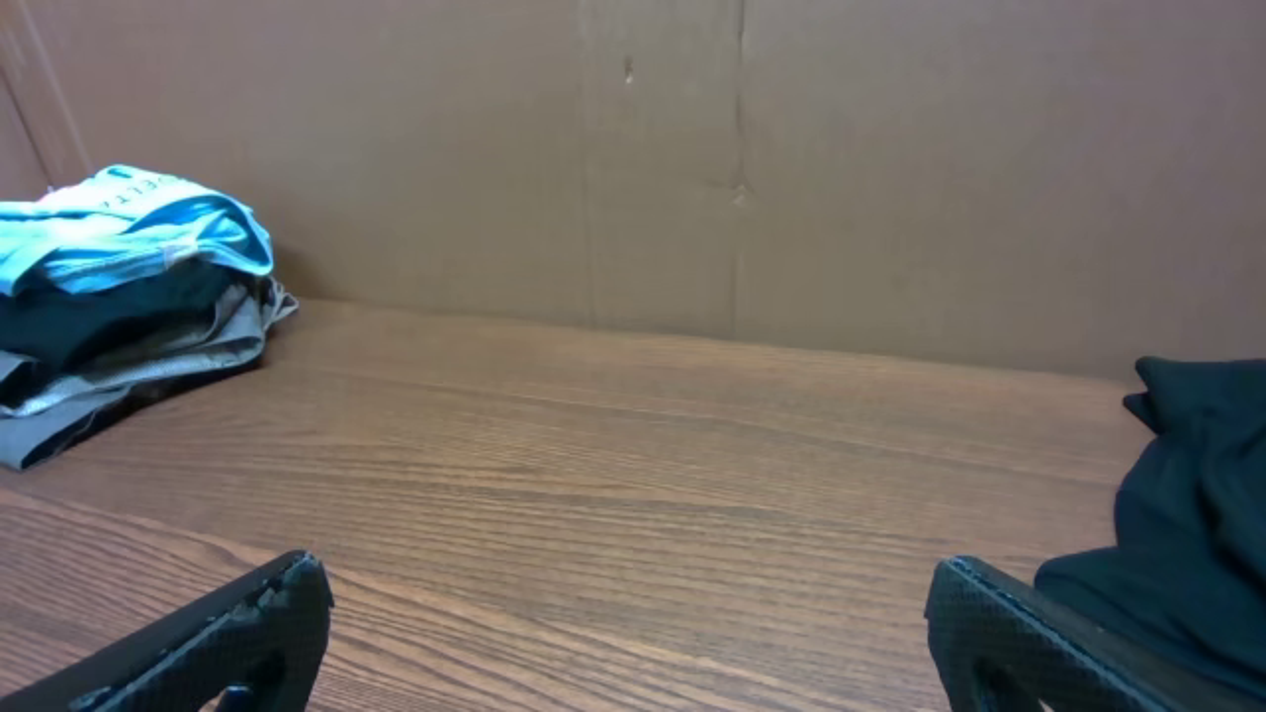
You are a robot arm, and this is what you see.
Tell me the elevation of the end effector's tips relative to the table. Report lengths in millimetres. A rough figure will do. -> approximately 188 mm
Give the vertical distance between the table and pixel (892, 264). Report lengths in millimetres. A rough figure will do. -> approximately 84 mm
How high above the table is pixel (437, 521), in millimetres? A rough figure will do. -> approximately 0 mm
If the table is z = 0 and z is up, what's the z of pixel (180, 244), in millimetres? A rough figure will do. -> approximately 123 mm
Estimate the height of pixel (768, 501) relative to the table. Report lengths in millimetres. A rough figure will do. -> approximately 0 mm
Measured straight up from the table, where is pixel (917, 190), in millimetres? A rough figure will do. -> approximately 151 mm
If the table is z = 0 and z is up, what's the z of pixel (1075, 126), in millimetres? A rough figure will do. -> approximately 205 mm
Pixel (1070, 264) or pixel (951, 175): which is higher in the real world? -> pixel (951, 175)
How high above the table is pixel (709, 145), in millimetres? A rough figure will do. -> approximately 185 mm
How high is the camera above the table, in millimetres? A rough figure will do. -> approximately 259 mm
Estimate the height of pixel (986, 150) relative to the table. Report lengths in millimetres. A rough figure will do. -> approximately 185 mm
